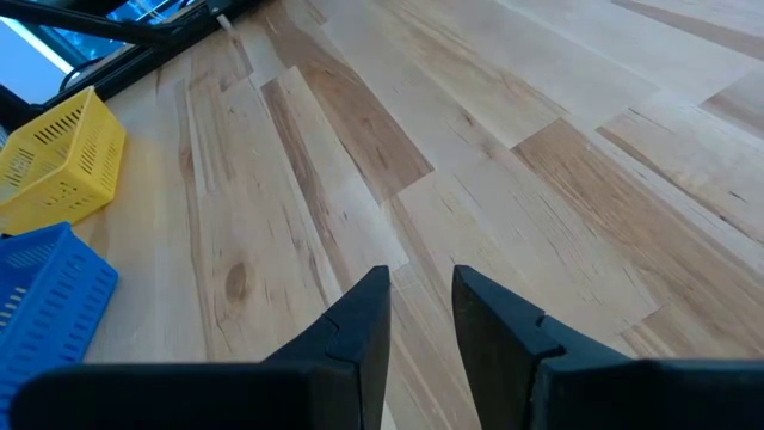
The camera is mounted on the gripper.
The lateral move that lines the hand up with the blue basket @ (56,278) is 0.236 metres to the left.
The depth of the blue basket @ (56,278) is 0.261 metres.
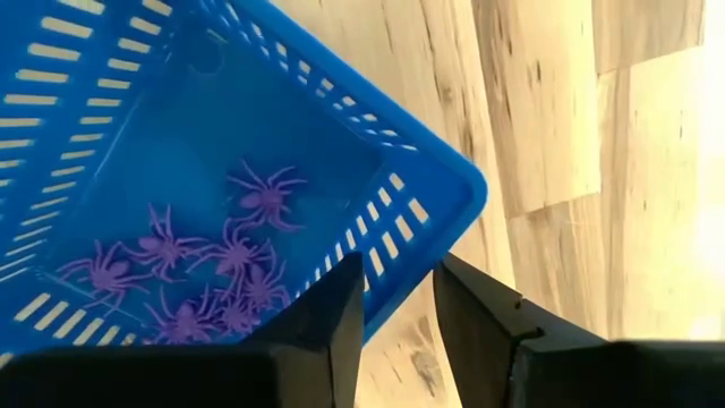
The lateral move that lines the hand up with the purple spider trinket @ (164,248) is 0.096 metres to the left.
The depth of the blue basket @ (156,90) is 0.135 metres.
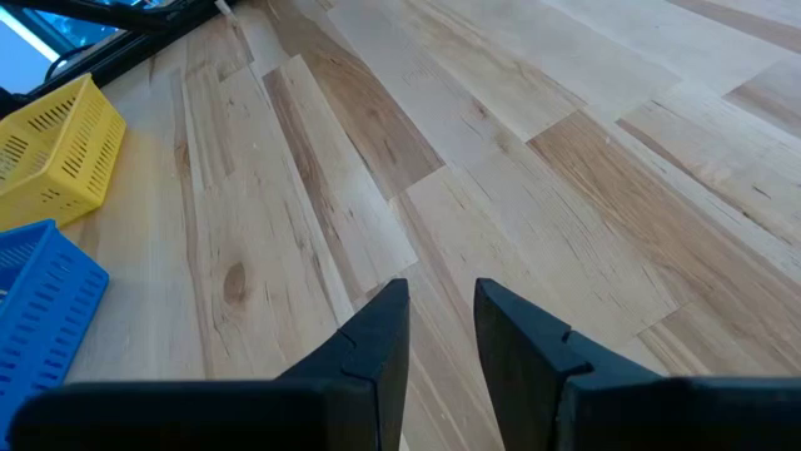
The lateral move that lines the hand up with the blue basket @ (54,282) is 0.242 metres to the left.
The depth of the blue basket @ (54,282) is 0.264 metres.
